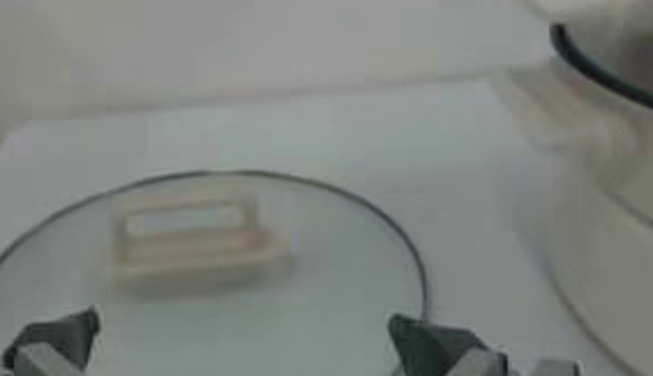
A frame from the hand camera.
(1) How far does the camera sit from the spot at (651, 354)?
Solution: It's about 37.8cm away.
(2) Let me know the depth of the spot at (490, 185).
Solution: Close to 56.2cm.
(3) Please tell me the depth of the spot at (134, 266) as seen from the camera.
Solution: The camera is 44.0cm from the spot at (134, 266).
(4) Checking: how far is the spot at (42, 72) from my camera right now?
Solution: It's 68.3cm away.
(5) Camera distance of the spot at (444, 61)?
Solution: That's 72.1cm.
(6) Between the spot at (651, 354) and the spot at (174, 104), how far is it?
Solution: About 46.8cm, straight-line.
(7) How far are the spot at (134, 266) and the spot at (444, 61) from each other?
Solution: Somewhere around 39.3cm.
